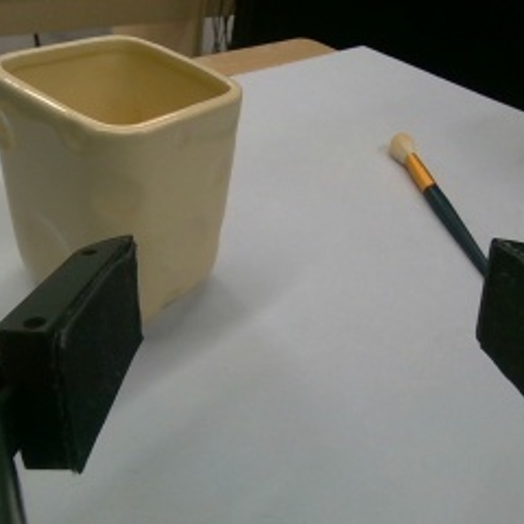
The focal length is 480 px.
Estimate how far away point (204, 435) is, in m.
0.204
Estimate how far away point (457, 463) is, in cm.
21.5
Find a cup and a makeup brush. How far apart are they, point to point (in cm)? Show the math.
Cup: pixel (116, 114), depth ~ 24.8 cm
Makeup brush: pixel (402, 143), depth ~ 42.5 cm
Offset across the image ~ 20.5 cm
Depth offset = 42.5 - 24.8 = 17.7 cm
Straight-line distance = sqrt(offset across the image**2 + depth offset**2) = sqrt(20.5**2 + 17.7**2) = 27.1 cm
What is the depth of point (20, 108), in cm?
17.6
